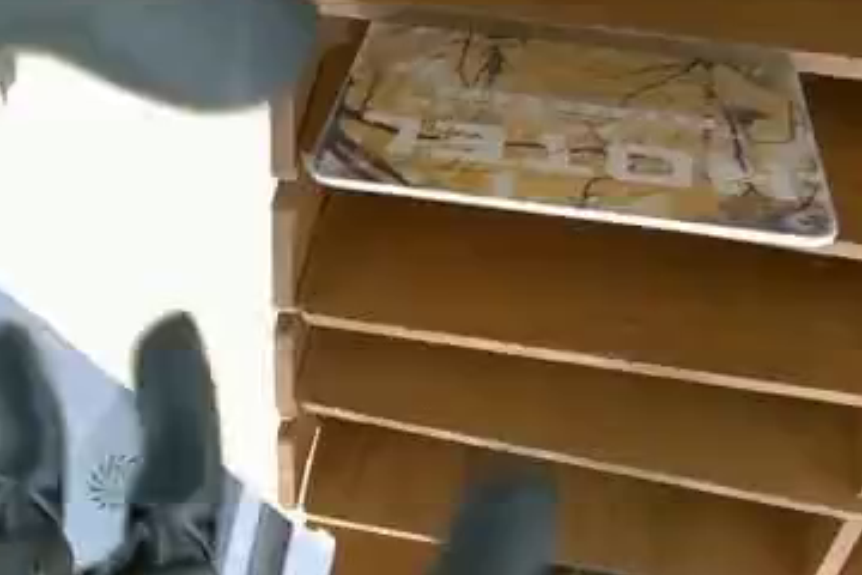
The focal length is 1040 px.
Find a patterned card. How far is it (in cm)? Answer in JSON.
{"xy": [650, 132], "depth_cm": 12.1}
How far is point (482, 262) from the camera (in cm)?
17.9
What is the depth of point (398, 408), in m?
0.193
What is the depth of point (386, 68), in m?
0.133
